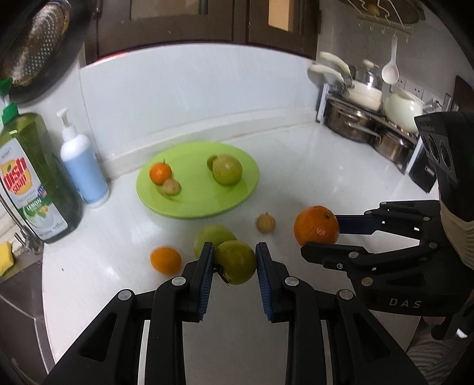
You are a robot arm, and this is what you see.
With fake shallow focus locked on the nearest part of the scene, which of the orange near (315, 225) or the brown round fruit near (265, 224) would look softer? the brown round fruit
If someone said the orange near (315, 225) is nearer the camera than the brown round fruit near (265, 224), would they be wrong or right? right
